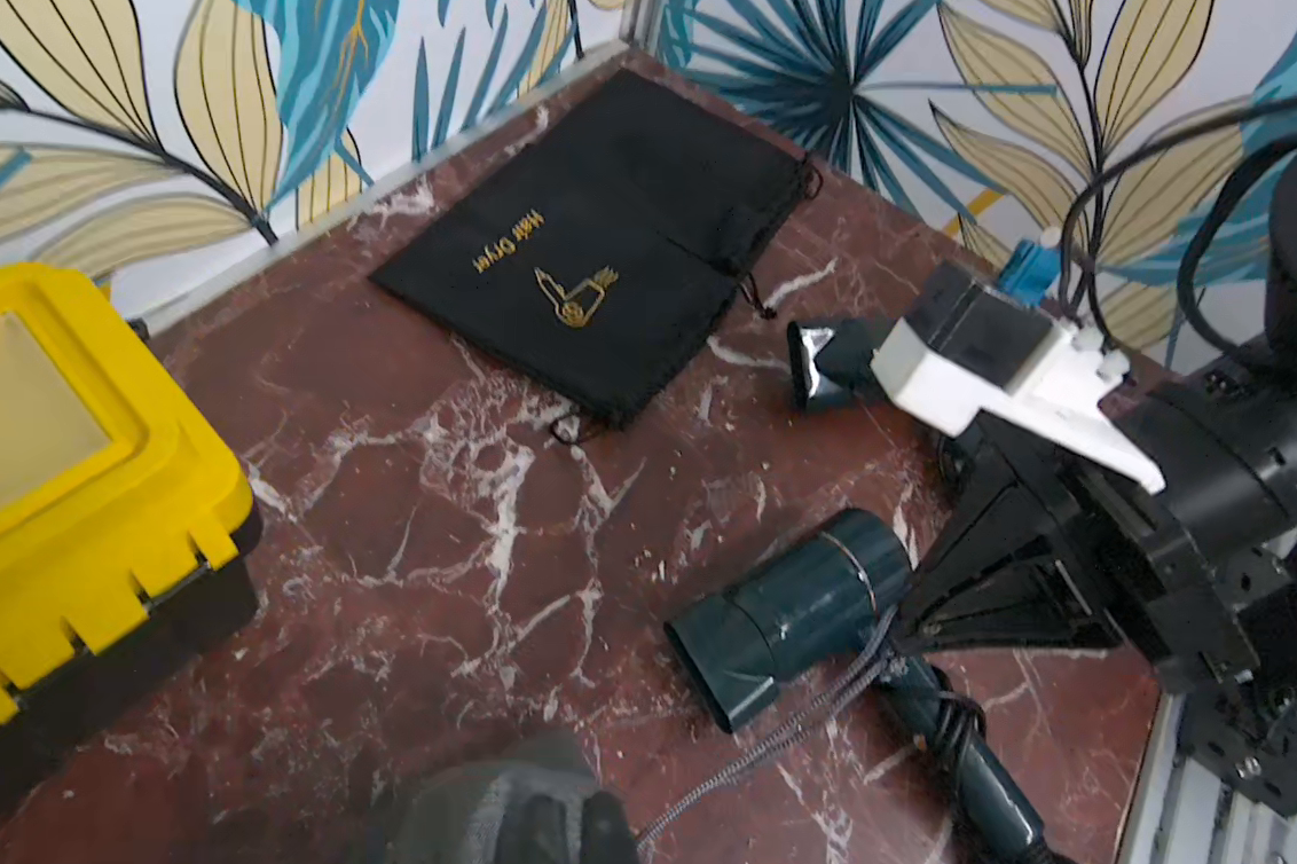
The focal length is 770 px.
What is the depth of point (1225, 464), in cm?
25.5
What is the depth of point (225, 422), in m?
0.549
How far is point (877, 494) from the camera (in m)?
0.596
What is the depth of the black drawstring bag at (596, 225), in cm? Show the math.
True size ≈ 24.6 cm
Opposite edges: (506, 163), (724, 313)
Size in pixels = √((724 - 506)² + (313 - 163)²) = 265 px
Depth = focal length · true size / size in pixels = 770 · 24.6 / 265 = 71.5 cm
